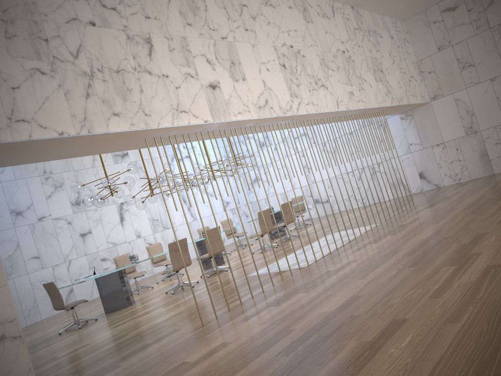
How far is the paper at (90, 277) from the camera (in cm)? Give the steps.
Edges: (80, 279), (97, 276)
Actual span: about 33.1 cm
Span in the image = sqrt((97 - 80)^2 + (279 - 276)^2) = 17 px
Focal length: about 430 px
Distance = focal length * actual span / span in the image = 430 * 33.1 / 17 = 837.2 cm
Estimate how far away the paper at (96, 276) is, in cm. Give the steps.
Edges: (88, 278), (106, 273)
Actual span: about 36.6 cm
Span in the image = sqrt((106 - 88)^2 + (278 - 273)^2) = 19 px
Distance = focal length * actual span / span in the image = 430 * 36.6 / 19 = 828.3 cm
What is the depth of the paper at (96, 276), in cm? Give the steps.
Edges: (84, 279), (106, 274)
Actual span: about 43.7 cm
Span in the image = sqrt((106 - 84)^2 + (279 - 274)^2) = 23 px
Distance = focal length * actual span / span in the image = 430 * 43.7 / 23 = 817.0 cm
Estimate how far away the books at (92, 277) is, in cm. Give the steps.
Edges: (82, 278), (101, 275)
Actual span: about 37.3 cm
Span in the image = sqrt((101 - 82)^2 + (278 - 275)^2) = 19 px
Distance = focal length * actual span / span in the image = 430 * 37.3 / 19 = 844.2 cm
